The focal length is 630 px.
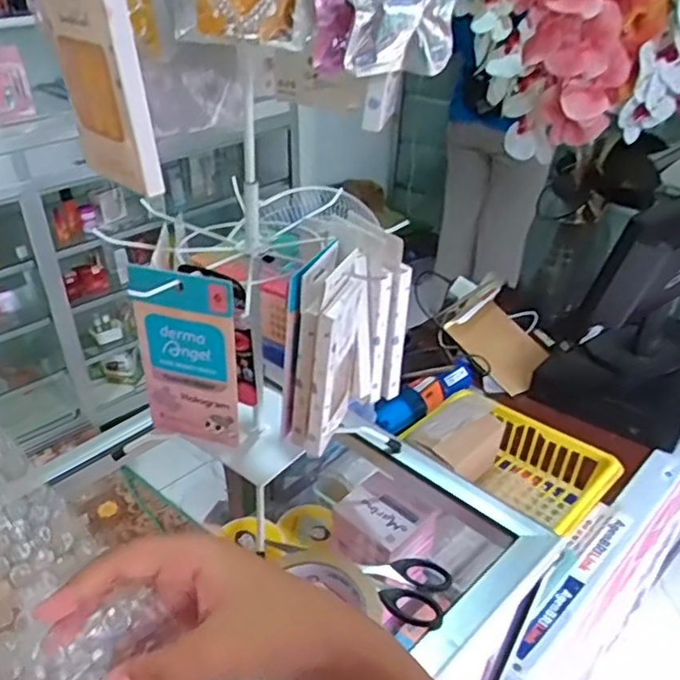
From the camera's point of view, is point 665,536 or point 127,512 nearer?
point 665,536

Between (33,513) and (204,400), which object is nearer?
(33,513)

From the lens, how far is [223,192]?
91.30 inches

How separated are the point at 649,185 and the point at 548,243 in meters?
0.17

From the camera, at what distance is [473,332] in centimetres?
111.0

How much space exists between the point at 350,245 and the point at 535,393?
2.227 ft

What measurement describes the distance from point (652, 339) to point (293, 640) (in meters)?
0.96

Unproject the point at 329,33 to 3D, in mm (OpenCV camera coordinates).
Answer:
(-7, -150, 337)

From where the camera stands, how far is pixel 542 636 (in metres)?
0.72

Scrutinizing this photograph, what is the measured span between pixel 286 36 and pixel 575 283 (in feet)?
3.29

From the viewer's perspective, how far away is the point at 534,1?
0.97m

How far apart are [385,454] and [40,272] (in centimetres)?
143.5

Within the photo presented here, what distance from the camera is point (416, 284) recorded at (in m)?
1.25

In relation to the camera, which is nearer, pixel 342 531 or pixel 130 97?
pixel 130 97

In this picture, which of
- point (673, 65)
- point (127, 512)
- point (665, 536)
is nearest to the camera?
point (673, 65)

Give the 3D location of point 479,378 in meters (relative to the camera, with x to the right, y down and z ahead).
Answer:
(0.236, 0.075, 1.113)

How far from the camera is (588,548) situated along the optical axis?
826mm

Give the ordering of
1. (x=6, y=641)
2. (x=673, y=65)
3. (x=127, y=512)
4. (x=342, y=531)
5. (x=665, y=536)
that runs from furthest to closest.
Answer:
(x=127, y=512), (x=665, y=536), (x=673, y=65), (x=342, y=531), (x=6, y=641)

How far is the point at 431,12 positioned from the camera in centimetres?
34.0

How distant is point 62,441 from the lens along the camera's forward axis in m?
1.80

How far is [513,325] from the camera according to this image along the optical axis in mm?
1193

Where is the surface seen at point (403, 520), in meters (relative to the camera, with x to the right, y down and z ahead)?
(0.058, 0.176, 0.591)

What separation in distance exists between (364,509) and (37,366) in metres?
2.01
